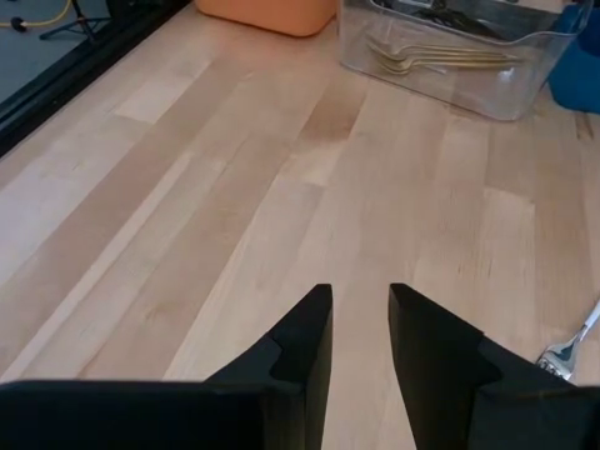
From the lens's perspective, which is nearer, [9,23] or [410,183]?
[410,183]

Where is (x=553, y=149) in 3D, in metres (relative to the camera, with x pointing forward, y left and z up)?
(0.411, -0.267, 0.080)

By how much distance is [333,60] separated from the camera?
499 mm

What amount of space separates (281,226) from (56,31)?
2.429 meters

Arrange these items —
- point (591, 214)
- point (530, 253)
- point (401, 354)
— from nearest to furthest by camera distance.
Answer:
point (401, 354), point (530, 253), point (591, 214)

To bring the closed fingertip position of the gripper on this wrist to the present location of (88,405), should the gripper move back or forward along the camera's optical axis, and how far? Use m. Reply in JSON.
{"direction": "back", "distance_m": 0.073}

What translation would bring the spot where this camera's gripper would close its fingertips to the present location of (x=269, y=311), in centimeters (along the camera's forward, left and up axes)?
(18.3, 3.8, -4.2)

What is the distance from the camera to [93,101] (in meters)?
0.433

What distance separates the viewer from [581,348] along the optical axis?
0.279 metres

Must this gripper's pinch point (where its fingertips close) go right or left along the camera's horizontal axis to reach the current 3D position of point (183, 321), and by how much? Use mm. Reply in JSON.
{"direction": "left", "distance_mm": 97}

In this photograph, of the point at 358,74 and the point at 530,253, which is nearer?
the point at 530,253

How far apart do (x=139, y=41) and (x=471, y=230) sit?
446 mm

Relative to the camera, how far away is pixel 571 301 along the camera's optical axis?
0.989 feet

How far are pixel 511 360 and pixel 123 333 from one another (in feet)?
0.891

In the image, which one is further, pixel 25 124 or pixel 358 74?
pixel 358 74

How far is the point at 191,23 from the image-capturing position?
0.542m

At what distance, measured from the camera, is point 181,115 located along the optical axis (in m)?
0.425

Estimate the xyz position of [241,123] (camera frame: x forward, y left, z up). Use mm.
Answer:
(419, 59, 104)

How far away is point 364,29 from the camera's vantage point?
45.8cm

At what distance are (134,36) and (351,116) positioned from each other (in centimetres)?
28.7

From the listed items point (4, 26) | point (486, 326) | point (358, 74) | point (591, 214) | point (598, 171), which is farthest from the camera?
point (4, 26)

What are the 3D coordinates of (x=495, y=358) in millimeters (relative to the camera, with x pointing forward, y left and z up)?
(64, -32, -22)

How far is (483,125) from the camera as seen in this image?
43.1 cm

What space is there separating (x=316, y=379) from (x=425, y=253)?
0.913ft

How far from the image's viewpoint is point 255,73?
1.562ft

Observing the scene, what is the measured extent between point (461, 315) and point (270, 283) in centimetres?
14.5

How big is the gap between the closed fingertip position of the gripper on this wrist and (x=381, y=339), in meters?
0.187
